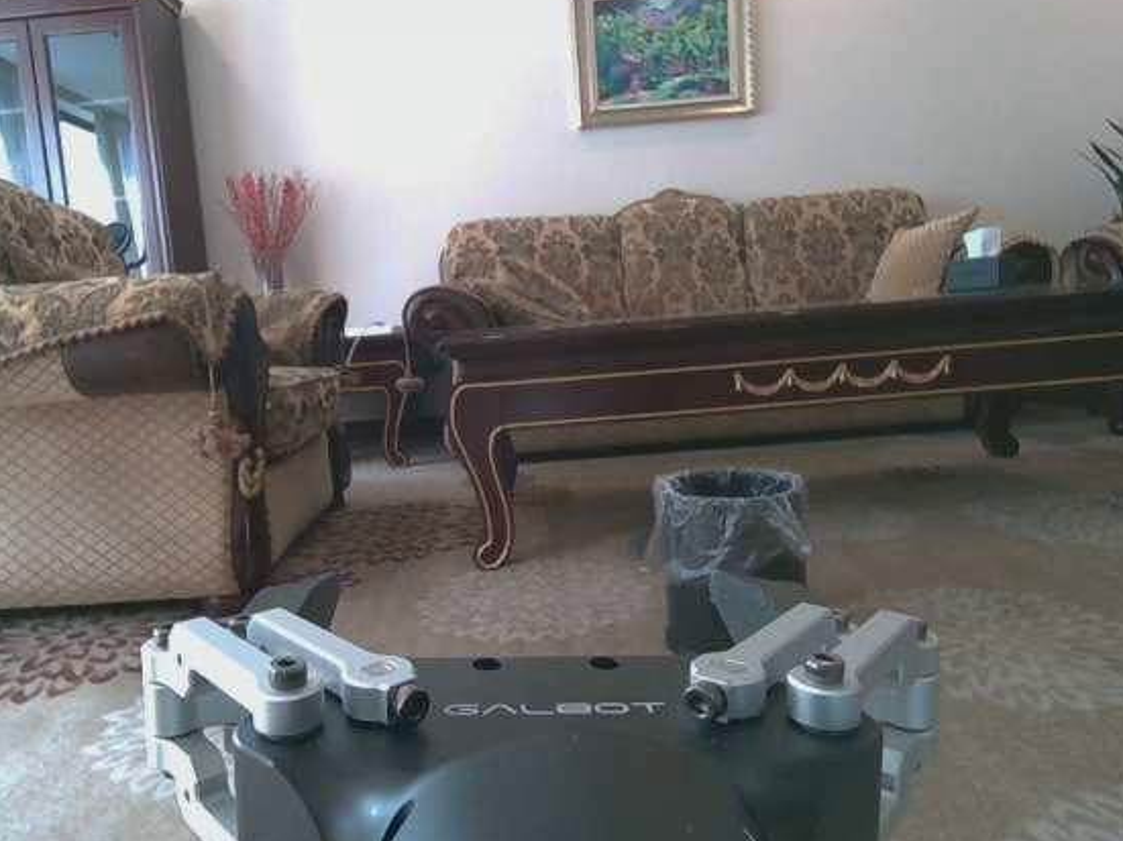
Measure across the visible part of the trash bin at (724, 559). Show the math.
Physical size ≈ 21.6 cm
Endpoints: (657, 563), (808, 556)
Apparent size = sqrt((808 - 657)^2 + (563 - 556)^2) = 151 px
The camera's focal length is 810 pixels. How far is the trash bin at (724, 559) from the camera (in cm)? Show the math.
Distance from the camera = focal length * physical size / apparent size = 810 * 21.6 / 151 = 115.9 cm
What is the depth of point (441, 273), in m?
3.588
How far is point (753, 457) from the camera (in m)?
2.694
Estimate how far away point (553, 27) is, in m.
3.604
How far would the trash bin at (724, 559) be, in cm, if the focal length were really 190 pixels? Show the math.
Distance from the camera = focal length * physical size / apparent size = 190 * 21.6 / 151 = 27.2 cm
